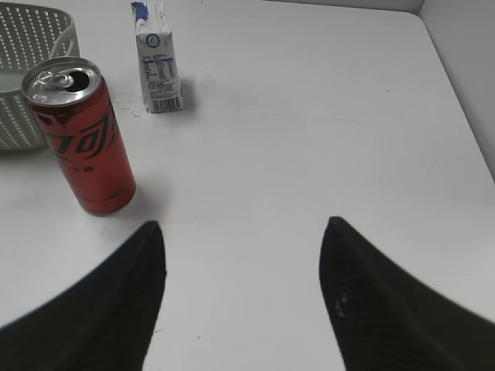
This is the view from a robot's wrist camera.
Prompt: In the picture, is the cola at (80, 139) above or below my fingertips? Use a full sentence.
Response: In the picture, the cola at (80, 139) is above the fingertips.

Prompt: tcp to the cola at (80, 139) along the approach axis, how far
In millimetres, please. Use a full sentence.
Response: Only counting the approach direction, the cola at (80, 139) is forward of the fingertip plane by 174 millimetres.

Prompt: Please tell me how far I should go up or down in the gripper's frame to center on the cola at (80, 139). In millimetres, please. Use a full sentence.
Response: The up/down offset of the cola at (80, 139) from the tool axis, in the gripper frame, is 23 millimetres down.

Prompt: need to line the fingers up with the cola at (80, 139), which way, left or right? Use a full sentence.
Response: The cola at (80, 139) is positioned to the gripper's left.

